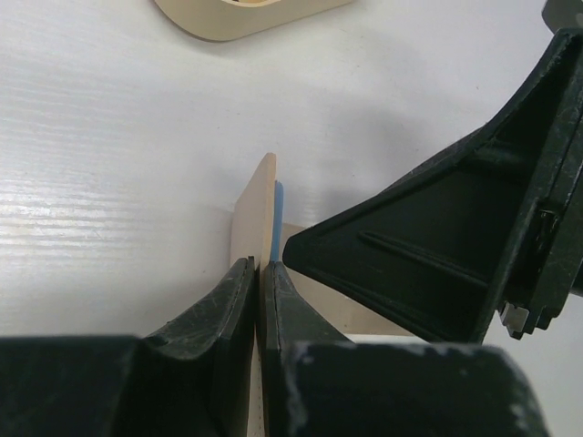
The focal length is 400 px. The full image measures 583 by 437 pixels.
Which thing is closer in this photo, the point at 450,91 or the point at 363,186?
the point at 363,186

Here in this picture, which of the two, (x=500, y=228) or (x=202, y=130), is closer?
(x=500, y=228)

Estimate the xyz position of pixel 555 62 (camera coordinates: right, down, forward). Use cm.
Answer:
(7.5, -4.5, 11.5)

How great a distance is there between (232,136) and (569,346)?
15.93 inches

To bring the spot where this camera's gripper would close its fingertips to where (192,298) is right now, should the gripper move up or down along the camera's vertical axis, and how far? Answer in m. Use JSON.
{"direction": "down", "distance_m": 0.024}

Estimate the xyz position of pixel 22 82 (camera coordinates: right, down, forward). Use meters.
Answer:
(-0.124, -0.063, 0.176)

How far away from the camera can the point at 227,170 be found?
0.226 meters

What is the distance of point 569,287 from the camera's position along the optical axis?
0.137 m

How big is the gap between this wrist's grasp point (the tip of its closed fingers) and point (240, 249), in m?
0.040

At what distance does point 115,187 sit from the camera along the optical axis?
0.192m

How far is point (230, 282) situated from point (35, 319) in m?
0.112

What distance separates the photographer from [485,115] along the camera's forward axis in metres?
0.375

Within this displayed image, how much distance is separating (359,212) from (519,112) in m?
0.059

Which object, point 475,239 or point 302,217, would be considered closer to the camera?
point 475,239

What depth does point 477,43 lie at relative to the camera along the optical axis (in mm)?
384

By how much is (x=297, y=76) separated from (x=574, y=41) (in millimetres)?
173

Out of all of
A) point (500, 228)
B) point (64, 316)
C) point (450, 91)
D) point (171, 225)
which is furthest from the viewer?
point (450, 91)

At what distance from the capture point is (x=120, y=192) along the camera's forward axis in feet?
0.634

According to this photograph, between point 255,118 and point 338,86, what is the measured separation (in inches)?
2.95

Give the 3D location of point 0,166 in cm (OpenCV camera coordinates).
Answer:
(-12.8, -2.3, 16.8)

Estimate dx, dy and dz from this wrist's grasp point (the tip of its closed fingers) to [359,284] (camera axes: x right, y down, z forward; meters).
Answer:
(0.036, 0.007, 0.001)

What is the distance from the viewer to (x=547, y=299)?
14.0cm

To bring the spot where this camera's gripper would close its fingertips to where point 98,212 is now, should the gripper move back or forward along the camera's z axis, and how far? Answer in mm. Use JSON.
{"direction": "forward", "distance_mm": 38}

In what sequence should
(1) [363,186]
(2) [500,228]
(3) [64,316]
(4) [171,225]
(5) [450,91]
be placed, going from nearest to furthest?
(2) [500,228], (3) [64,316], (4) [171,225], (1) [363,186], (5) [450,91]

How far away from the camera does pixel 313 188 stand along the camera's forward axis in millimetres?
258

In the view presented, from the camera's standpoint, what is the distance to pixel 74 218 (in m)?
0.181

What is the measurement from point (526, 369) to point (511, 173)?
0.319 metres
